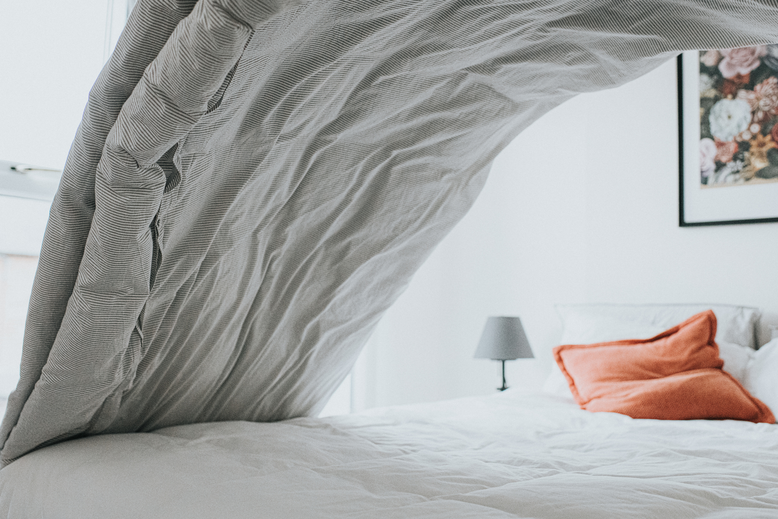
[request] Could you check if the white pillow near (649, 327) is closer to the camera than 1 m? Answer in JSON.
[reply] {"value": false}
[request] Need the farther of the table lamp and the metal window handle from the camera. Answer in JSON.
[reply] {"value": "table lamp"}
[request] How far does the orange pillow near (660, 377) lie from the point of view of this shot, in meters? Answer in JSON.
[reply] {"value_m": 2.05}
[request] Taking depth into account, what's the distance between the orange pillow near (660, 377) and the white pillow near (649, 327), in meters? Answer in JSON.
[reply] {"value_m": 0.26}
[request] Which is farther from the spot the photo was taken from, the point at (492, 276) or the point at (326, 218)? Answer in JSON.
[reply] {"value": "point at (492, 276)"}
